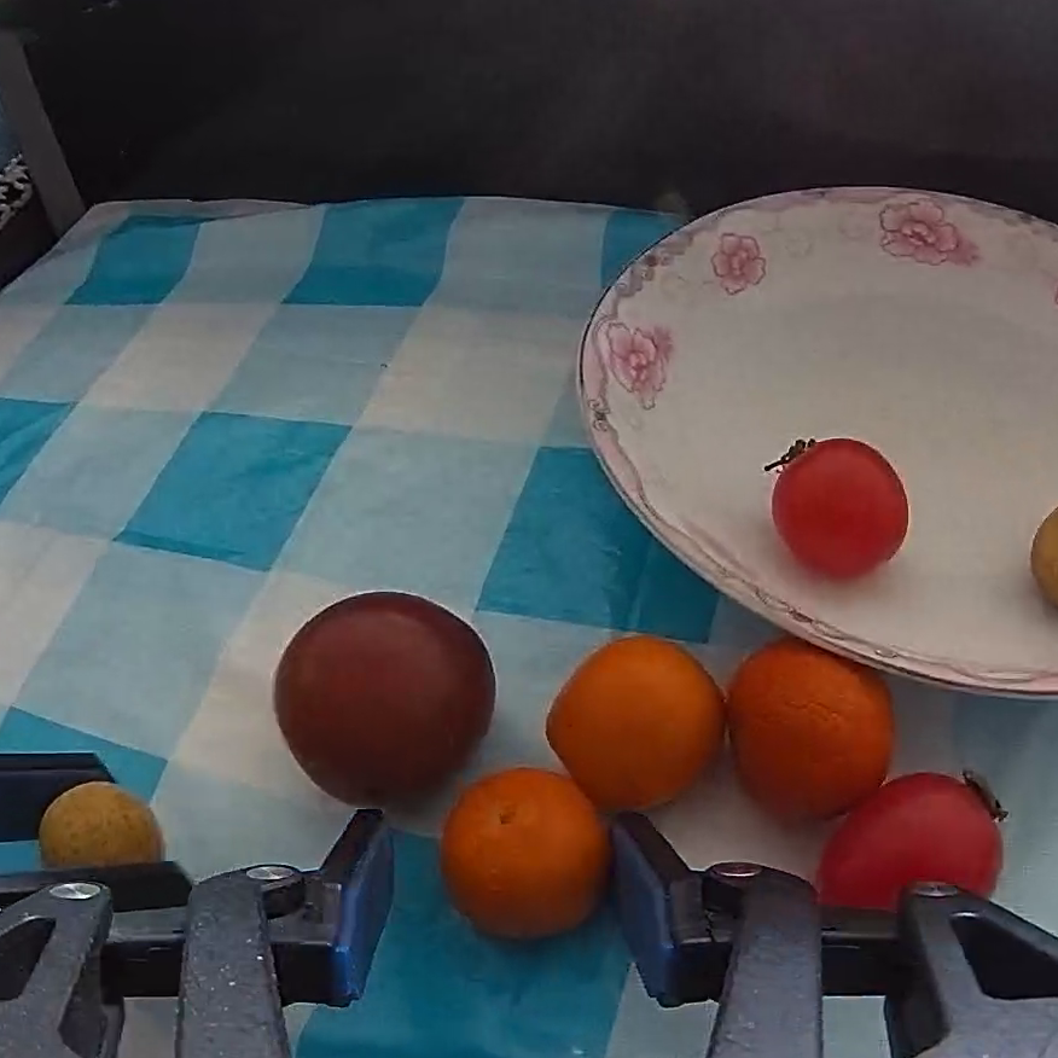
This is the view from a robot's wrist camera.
Assuming x increases rightward, does the blue checked cloth near column 196, row 431 have a smaller x-coordinate than the image's centre pixel? Answer in JSON. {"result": "yes"}
Mirror this picture across its horizontal midline: is the blue checked cloth near column 196, row 431 now right or left of centre? Answer in JSON. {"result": "left"}
